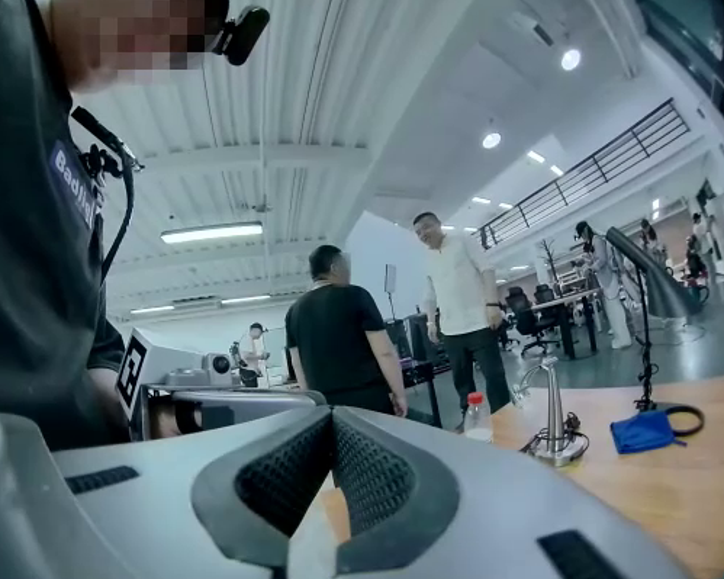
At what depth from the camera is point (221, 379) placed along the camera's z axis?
16.2 centimetres

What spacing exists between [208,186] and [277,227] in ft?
3.768

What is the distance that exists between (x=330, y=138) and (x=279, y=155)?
478mm

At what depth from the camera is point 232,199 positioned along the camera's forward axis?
210.3cm

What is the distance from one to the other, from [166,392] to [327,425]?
13.2 centimetres

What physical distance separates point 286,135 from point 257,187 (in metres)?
0.698

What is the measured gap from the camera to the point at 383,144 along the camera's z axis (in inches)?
67.18

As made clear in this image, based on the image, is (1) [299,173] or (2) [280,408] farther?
(1) [299,173]

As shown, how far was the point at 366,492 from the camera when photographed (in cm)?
6.8

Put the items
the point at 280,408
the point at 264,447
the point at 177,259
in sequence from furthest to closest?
the point at 177,259 > the point at 280,408 > the point at 264,447

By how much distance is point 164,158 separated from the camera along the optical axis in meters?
1.264

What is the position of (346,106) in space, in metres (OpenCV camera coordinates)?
(-0.093, -1.449, 1.475)

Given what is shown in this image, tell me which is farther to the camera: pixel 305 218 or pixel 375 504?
pixel 305 218

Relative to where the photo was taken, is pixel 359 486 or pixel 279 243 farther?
pixel 279 243

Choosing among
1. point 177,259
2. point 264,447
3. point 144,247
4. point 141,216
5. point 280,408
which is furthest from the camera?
point 177,259

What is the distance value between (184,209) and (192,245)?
87.2cm

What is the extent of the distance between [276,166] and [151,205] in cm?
150.0

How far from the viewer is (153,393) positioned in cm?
11.1

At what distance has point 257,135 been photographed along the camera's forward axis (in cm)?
149.7

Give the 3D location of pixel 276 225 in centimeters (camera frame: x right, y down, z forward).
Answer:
(-116.1, -89.5, 283.3)

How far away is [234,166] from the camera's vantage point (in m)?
1.537

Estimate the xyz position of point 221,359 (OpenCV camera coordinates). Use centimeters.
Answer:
(-13.2, 6.5, 17.5)

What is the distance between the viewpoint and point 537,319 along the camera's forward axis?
2654 millimetres
